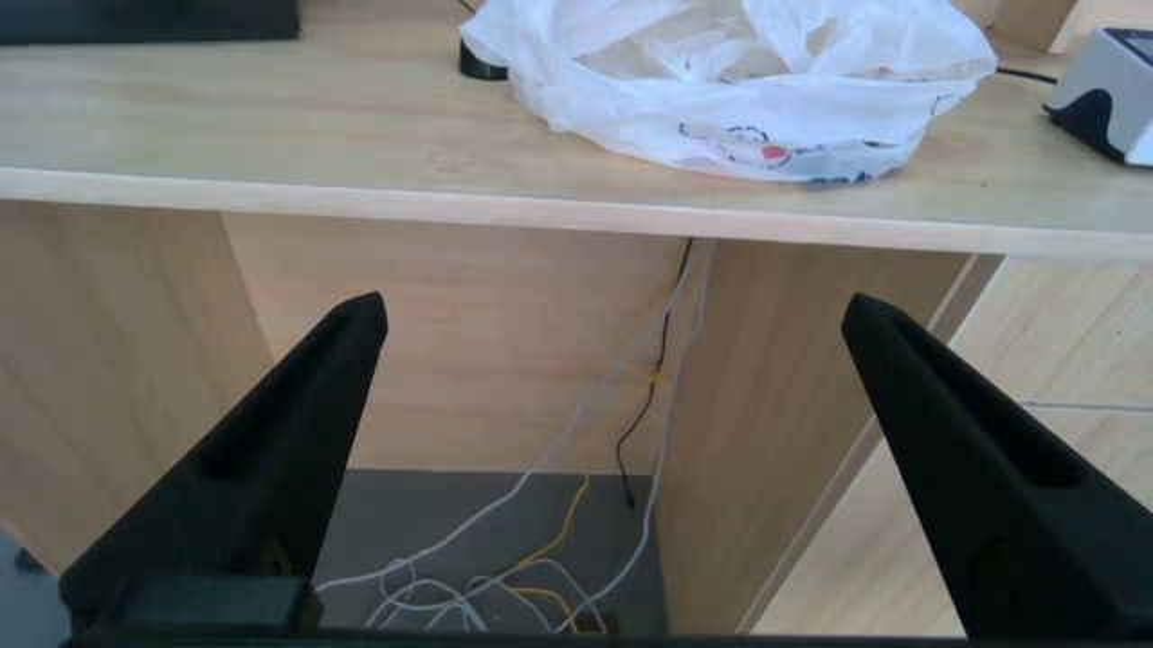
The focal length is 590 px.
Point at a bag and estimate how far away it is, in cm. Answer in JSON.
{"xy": [789, 90], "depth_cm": 35.1}
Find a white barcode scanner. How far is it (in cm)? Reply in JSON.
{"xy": [1099, 107], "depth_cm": 43.5}
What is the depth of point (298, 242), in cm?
88.3
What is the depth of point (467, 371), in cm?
106.5
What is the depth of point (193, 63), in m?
0.434
